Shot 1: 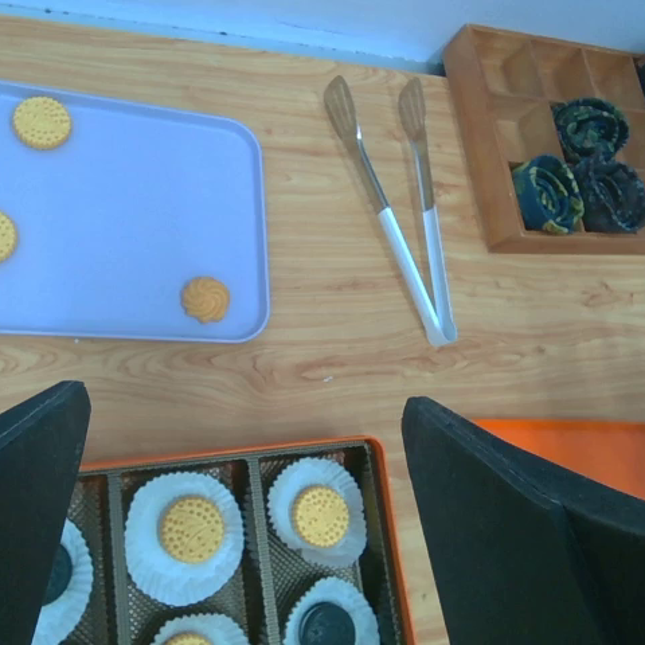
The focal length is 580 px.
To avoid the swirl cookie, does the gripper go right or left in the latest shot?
right
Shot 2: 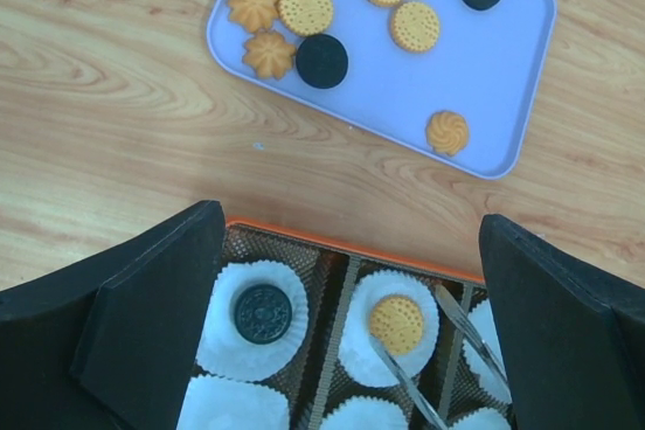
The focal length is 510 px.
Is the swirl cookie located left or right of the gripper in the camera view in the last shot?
right
